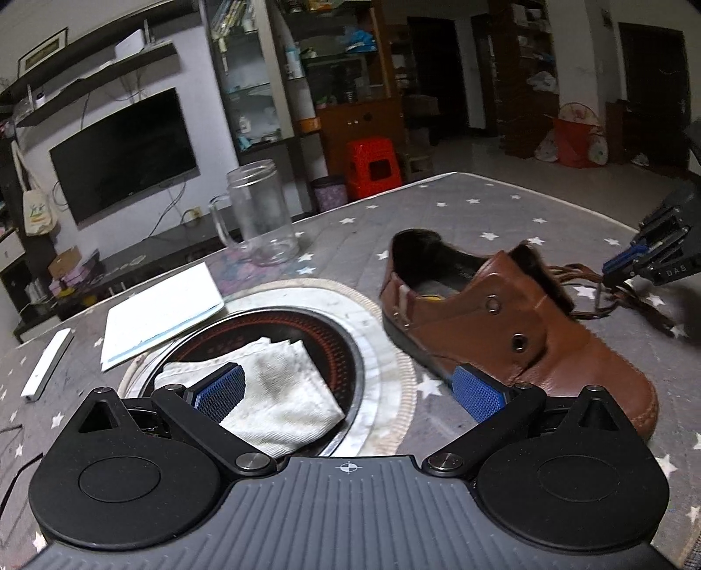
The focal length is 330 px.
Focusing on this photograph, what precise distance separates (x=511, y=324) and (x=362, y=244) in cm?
31.3

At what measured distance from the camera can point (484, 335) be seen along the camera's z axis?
0.617 ft

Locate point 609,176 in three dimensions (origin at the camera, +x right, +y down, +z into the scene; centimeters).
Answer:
(271.5, -117.0, 243.6)

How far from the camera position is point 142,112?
163.4 centimetres

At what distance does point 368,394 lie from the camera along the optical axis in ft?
0.818

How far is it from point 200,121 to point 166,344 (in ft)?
6.869

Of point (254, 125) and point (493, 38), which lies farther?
point (493, 38)

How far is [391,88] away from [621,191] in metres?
2.253

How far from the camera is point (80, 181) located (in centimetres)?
161.9

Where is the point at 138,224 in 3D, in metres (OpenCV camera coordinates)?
(-1.524, -0.468, 1.994)

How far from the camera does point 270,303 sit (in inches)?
15.33

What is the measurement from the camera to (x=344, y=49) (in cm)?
210.9

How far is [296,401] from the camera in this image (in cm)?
23.7

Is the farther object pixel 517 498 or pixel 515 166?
pixel 515 166

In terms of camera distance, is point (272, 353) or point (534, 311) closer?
point (534, 311)

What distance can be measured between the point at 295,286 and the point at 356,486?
0.363 meters

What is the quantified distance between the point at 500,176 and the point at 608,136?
170.5 cm

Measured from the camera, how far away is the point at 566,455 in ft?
0.167

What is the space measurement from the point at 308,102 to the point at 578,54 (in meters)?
3.157

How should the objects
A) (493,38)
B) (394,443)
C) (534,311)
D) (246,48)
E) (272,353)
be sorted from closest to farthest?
1. (534,311)
2. (394,443)
3. (272,353)
4. (246,48)
5. (493,38)

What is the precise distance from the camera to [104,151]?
1.624m

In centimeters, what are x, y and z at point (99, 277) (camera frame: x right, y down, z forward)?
(-162.8, -7.5, 169.3)

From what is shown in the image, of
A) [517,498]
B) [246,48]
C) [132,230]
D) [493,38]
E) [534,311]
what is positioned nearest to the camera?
[517,498]
